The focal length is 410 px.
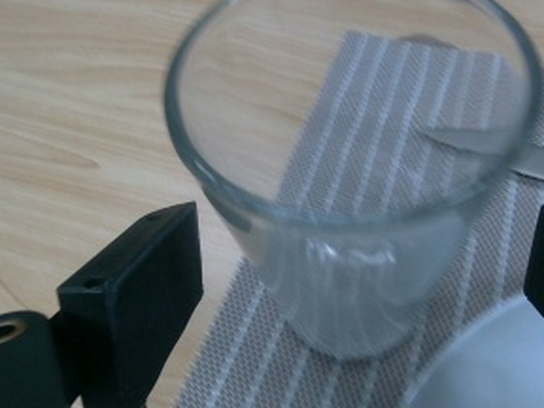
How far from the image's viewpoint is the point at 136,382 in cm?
7.3

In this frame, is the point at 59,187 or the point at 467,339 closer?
the point at 467,339

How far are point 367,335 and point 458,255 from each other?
0.059 meters

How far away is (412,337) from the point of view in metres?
0.146

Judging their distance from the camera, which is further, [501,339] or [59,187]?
[59,187]

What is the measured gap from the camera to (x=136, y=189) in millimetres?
203

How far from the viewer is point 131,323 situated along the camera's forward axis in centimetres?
7.1

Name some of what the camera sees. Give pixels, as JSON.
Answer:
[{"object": "clear glass", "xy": [352, 159]}]

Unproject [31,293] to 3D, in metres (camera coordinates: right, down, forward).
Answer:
(-0.100, 0.038, 0.184)

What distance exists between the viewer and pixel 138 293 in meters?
0.073

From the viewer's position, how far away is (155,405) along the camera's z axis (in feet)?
0.496

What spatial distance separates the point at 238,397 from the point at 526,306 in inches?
4.11

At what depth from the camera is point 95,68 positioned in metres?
0.254

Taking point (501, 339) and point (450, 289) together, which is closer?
point (501, 339)

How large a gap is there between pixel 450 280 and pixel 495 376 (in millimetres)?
39

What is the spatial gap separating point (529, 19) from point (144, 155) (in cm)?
22.7

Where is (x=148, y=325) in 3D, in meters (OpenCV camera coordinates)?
(-0.022, 0.022, 0.076)

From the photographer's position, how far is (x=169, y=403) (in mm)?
151
